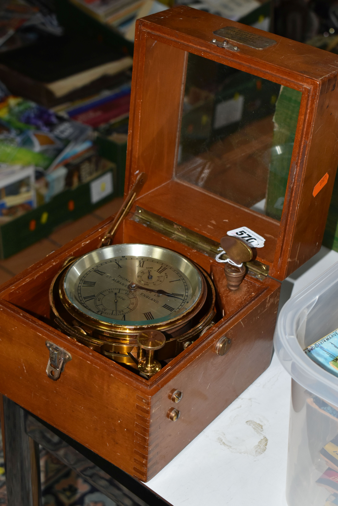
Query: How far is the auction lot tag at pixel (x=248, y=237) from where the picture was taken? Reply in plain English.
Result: From the viewpoint of this photo, the auction lot tag at pixel (x=248, y=237) is 82.6 cm away.
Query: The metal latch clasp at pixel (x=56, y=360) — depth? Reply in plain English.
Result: The depth of the metal latch clasp at pixel (x=56, y=360) is 72.3 cm.
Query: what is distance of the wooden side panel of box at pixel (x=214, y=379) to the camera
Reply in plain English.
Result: Along the camera's viewing axis, the wooden side panel of box at pixel (x=214, y=379) is 75.0 cm out.
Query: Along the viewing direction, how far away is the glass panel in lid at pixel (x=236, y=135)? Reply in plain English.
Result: The glass panel in lid at pixel (x=236, y=135) sits 85.0 cm from the camera.
